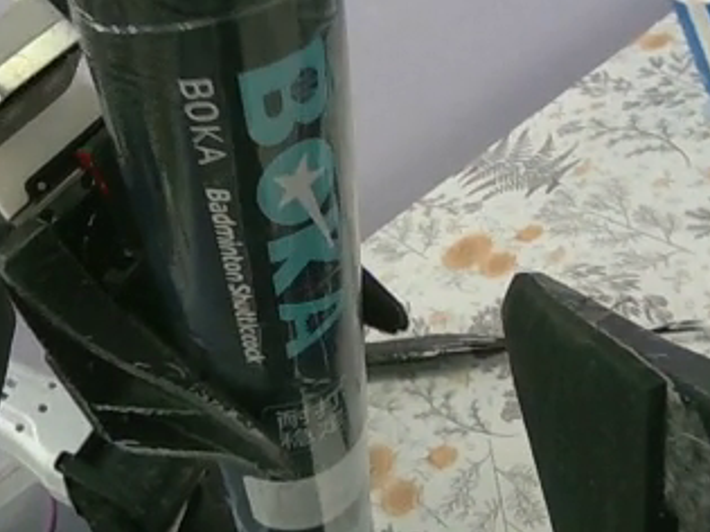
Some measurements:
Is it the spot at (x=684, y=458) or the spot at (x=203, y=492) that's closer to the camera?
the spot at (x=684, y=458)
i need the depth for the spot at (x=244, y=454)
around 29 cm
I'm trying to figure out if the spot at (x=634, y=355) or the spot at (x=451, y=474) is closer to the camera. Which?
the spot at (x=634, y=355)
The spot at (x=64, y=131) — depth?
around 30 cm
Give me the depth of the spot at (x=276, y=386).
around 28 cm
